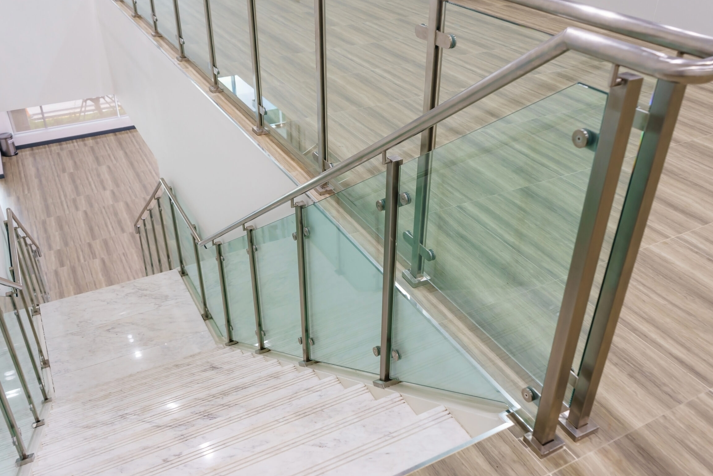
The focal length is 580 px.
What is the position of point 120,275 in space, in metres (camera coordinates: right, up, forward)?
(-3.82, -0.60, 9.37)

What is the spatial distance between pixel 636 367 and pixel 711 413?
10.2 inches

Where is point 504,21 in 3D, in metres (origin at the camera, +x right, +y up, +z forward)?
(0.46, 0.67, 1.82)

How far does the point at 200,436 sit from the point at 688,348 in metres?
2.29

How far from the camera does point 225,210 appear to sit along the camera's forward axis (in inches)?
194

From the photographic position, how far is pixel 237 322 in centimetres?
505

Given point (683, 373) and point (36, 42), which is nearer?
point (683, 373)

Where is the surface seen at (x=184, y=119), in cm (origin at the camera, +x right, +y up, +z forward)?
(-161, 111, 545)

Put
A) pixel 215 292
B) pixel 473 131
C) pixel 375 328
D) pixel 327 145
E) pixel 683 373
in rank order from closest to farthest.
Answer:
pixel 473 131 < pixel 683 373 < pixel 375 328 < pixel 327 145 < pixel 215 292

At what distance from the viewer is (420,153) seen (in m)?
2.40

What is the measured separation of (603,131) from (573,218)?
0.79 ft

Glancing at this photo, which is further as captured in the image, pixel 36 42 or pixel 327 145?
pixel 36 42

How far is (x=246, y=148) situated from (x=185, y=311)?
2760mm

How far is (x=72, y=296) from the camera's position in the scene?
681 centimetres

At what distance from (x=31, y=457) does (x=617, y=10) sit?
6034 mm

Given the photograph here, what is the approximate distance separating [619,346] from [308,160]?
201cm

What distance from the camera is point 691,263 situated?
253 centimetres

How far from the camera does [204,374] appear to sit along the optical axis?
13.7ft

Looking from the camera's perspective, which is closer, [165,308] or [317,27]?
[317,27]

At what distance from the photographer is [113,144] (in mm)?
13315

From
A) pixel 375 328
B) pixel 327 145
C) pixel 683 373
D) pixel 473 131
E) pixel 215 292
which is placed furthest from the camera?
pixel 215 292

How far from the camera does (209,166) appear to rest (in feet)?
16.5

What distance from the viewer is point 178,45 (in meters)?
5.30
